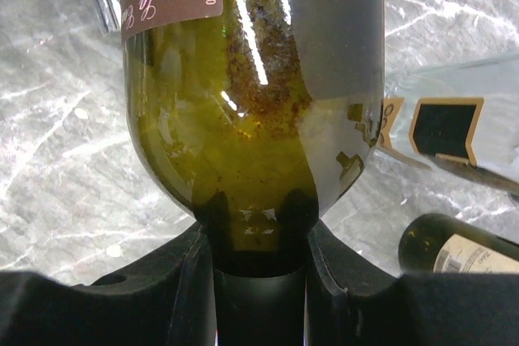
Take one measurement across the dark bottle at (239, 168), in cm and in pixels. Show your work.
Physical size ≈ 6.1 cm
Edges: (147, 168), (362, 168)
Size in pixels = 362 − 147 = 215 px
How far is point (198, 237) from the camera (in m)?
0.105
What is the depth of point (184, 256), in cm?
9.0
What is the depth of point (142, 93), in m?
0.090
